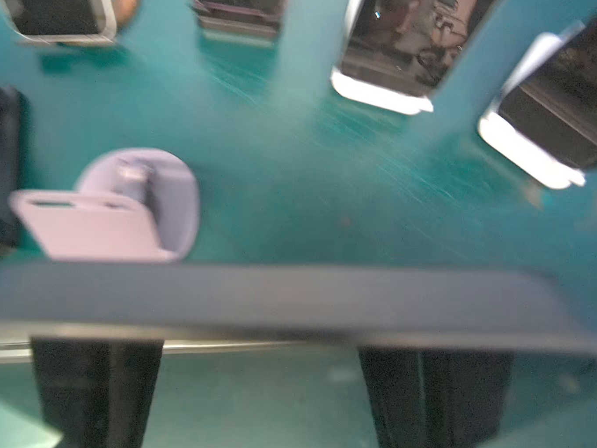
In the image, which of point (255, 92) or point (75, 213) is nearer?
point (75, 213)

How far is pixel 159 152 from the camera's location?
19.6cm

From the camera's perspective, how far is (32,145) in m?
0.181

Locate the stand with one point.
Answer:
(120, 211)

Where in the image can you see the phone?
[274,301]

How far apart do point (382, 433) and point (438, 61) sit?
0.664 ft

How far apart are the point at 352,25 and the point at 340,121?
0.193ft

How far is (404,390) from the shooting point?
0.063 metres

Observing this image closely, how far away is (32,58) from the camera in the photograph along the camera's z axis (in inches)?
7.77

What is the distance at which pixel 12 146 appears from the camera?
175 millimetres

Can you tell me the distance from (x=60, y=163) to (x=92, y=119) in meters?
0.039

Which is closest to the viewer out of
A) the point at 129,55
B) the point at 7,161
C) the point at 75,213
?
the point at 75,213

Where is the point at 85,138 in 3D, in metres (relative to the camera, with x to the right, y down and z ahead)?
(-0.155, -0.058, 0.190)

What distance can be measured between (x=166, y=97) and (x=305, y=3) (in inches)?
5.57

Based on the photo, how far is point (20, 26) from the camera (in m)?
0.176

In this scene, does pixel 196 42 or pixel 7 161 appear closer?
pixel 7 161

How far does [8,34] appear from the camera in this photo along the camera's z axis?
0.198m

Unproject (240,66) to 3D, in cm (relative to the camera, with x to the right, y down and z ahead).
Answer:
(-4.7, -11.6, 22.8)

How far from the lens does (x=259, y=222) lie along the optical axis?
0.657 feet
